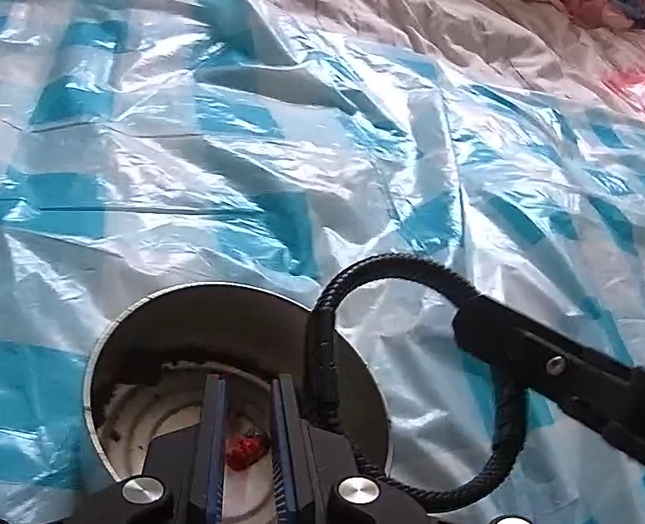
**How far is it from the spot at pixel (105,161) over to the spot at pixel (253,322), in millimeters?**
140 millimeters

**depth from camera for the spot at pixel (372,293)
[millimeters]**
268 millimeters

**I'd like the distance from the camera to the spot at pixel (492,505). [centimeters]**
19.8 centimeters

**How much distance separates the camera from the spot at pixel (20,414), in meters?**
0.152 meters

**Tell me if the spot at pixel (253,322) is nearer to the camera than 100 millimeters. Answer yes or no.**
no

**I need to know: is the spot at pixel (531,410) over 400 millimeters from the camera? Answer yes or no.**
no

